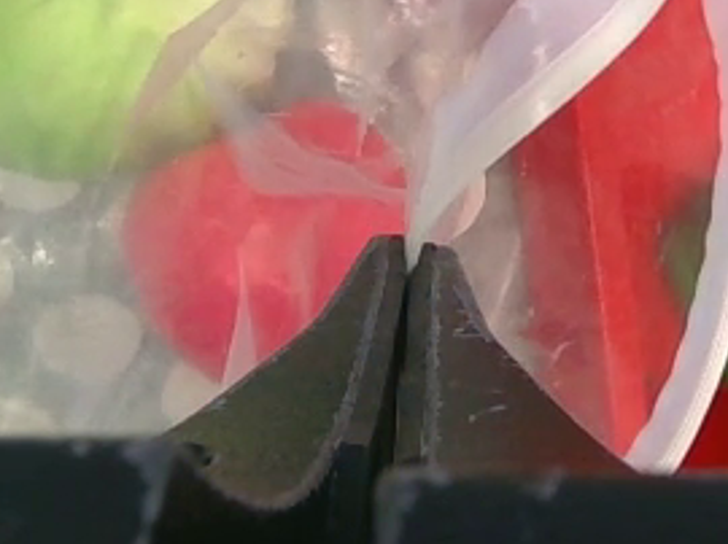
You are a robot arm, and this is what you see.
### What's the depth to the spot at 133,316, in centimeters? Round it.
~35 cm

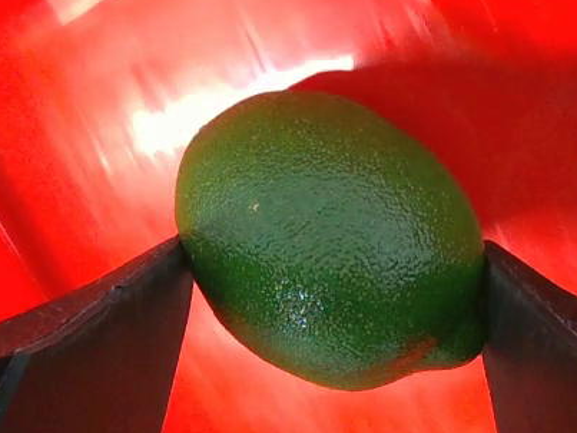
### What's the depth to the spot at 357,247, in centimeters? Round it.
~11 cm

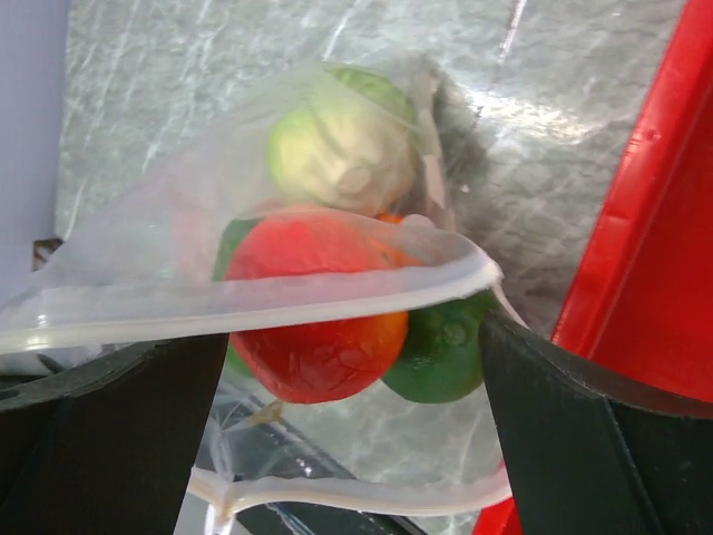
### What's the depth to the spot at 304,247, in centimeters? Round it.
~17 cm

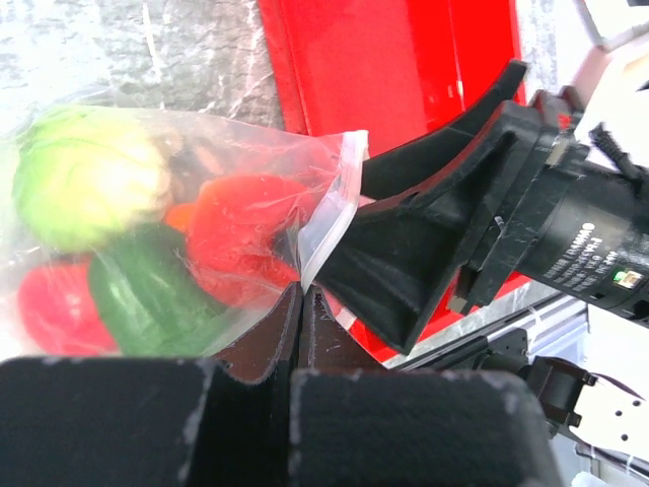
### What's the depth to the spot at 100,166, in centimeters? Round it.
~26 cm

